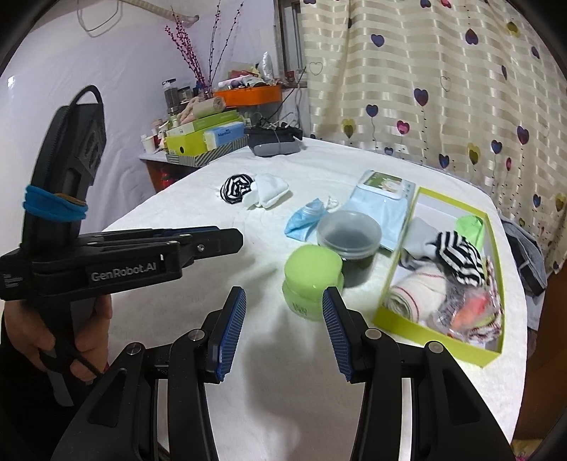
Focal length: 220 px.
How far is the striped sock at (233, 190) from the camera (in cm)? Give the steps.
Real size: about 6.7 cm
Endpoints: (224, 201), (247, 174)
Size in the image = sqrt((247 - 224)^2 + (201 - 174)^2) = 35 px
Depth = focal length * real size / size in the image = 220 * 6.7 / 35 = 42.1 cm
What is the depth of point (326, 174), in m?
0.46
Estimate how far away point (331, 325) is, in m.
0.10
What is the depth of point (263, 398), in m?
0.15
